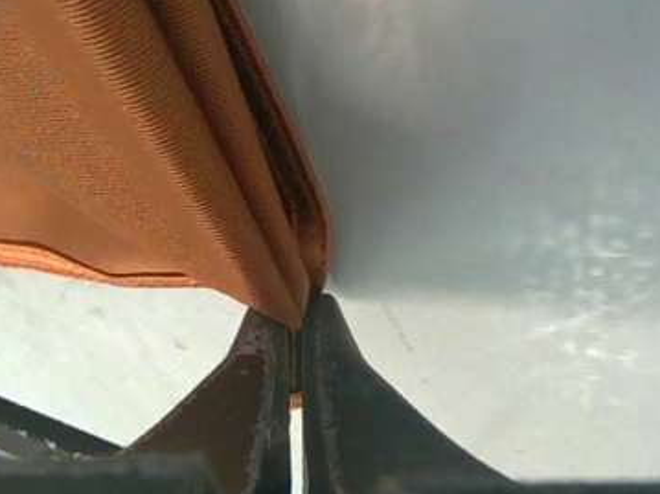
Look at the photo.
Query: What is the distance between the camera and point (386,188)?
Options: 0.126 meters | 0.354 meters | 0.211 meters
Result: 0.126 meters
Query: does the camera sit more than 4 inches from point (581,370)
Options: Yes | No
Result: Yes
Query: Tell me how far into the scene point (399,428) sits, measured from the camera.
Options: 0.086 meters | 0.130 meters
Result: 0.086 meters
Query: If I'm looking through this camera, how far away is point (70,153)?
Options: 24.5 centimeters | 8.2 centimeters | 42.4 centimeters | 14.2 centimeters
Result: 14.2 centimeters
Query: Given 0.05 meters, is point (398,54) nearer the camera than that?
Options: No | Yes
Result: No
